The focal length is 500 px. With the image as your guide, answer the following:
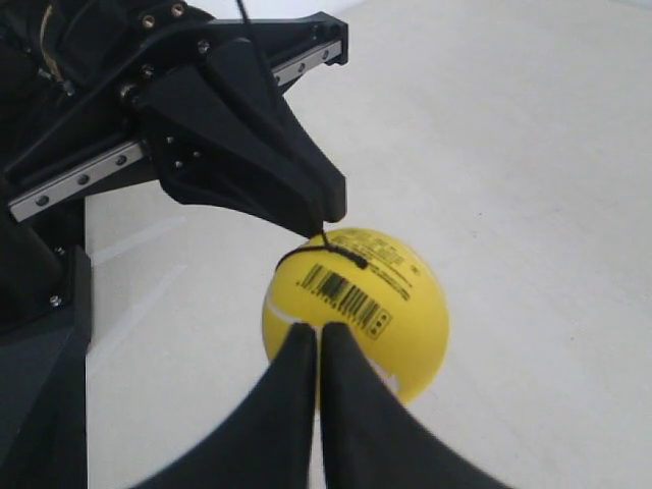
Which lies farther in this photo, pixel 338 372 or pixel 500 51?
pixel 500 51

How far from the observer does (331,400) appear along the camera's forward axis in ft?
0.28

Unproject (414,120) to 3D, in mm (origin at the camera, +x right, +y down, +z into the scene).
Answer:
(98, -114, 554)

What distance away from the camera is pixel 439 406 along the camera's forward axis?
11.87 inches

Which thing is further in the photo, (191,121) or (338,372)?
(191,121)

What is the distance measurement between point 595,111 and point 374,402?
492mm

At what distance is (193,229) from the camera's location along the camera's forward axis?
505 mm

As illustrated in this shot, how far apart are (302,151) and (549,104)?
1.402ft

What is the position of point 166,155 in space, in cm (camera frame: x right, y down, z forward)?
(-5.9, -2.6, 18.8)

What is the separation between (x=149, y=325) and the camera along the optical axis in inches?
16.43

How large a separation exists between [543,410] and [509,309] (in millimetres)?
73

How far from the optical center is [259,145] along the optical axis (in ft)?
0.56

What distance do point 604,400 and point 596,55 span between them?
424 millimetres

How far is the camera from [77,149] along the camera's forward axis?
0.19 meters

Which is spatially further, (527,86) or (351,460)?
(527,86)

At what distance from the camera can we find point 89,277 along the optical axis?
1.564ft

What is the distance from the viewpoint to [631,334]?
1.004 feet

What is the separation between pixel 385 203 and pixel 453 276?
0.11 meters

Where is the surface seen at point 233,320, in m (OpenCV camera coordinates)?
(-0.072, 0.076, 0.398)

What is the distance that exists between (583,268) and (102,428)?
1.156ft

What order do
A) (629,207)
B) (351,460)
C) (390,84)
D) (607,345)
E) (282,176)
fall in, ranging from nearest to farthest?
(351,460) < (282,176) < (607,345) < (629,207) < (390,84)

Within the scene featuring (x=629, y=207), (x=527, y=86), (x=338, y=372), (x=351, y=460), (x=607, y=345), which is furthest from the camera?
(x=527, y=86)

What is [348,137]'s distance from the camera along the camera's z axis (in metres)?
0.56
